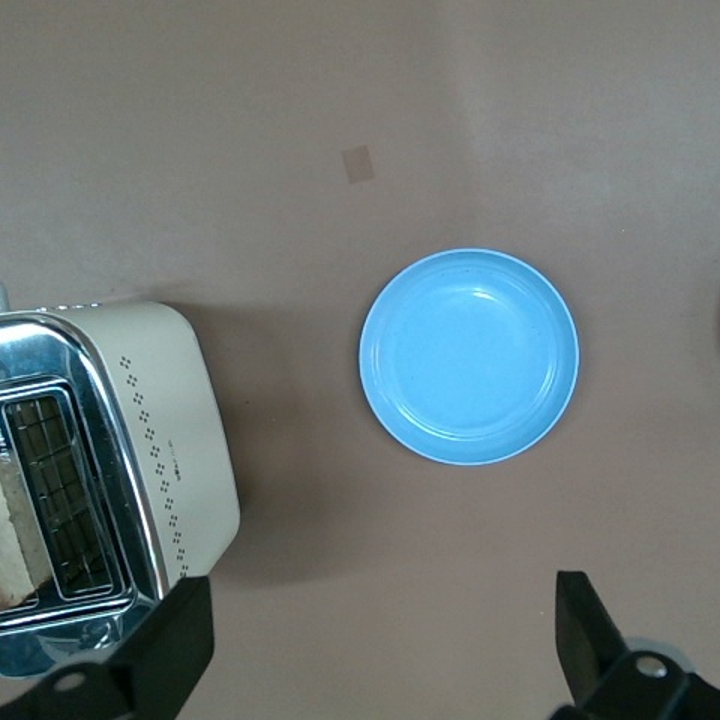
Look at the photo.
How far in front of the end effector tip, along its axis, is the plate at (468, 341)?
Answer:
About 38.3 cm
Along the line the hand is pointing, how far ahead of the fingertips does the toaster lie?
Answer:
About 20.8 cm
How far should the hand move laterally to line up with the toaster?
Answer:
20.3 cm left
am I lined up on the plate at (468, 341) to within 3.1 cm
Reply YES or NO.
Answer:
NO
Need the vertical delta between the gripper's pointing axis and the toaster in gripper coordinates.
Answer:
2.4 cm up
